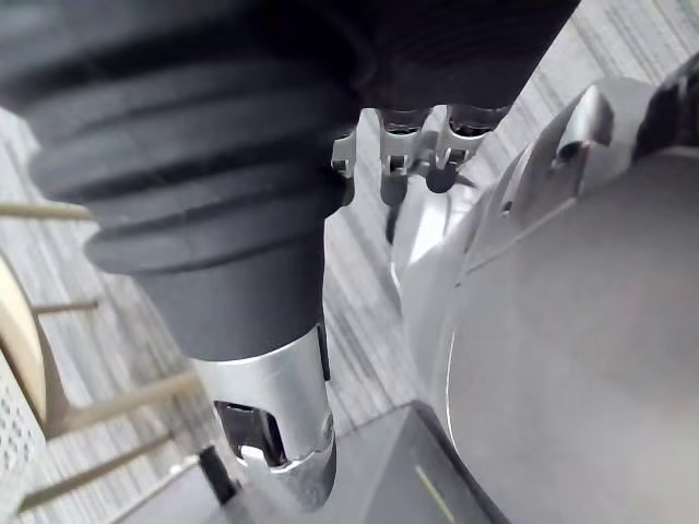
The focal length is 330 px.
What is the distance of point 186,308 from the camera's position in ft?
0.209

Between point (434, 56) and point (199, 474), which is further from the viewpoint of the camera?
point (199, 474)

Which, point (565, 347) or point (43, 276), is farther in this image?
point (43, 276)

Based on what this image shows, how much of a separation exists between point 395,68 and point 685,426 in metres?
0.134

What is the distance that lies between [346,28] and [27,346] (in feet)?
1.547

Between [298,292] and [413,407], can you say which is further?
[413,407]

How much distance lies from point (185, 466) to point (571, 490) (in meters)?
0.799

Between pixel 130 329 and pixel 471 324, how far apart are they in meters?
0.868

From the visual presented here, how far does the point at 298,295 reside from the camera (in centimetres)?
6.8

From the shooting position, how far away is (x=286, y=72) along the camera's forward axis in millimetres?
50

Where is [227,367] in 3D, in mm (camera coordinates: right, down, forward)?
(-24, 19, 68)

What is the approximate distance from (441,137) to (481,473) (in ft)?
0.542

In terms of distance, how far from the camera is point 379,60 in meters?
0.080

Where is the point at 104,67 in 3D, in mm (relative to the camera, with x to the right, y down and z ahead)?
(-30, -26, 41)

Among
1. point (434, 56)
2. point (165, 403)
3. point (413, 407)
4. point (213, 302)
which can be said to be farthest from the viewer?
point (165, 403)

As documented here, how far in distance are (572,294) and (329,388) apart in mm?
612

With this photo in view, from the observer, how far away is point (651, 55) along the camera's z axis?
453 mm

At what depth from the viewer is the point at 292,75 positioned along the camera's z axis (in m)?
0.051

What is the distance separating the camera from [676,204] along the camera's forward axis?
69 mm

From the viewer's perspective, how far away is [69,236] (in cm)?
86.6

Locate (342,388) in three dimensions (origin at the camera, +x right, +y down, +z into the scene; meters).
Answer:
(0.000, 0.224, 0.644)

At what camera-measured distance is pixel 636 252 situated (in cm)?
7.6

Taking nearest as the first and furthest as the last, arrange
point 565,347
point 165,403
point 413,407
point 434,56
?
point 434,56, point 565,347, point 413,407, point 165,403
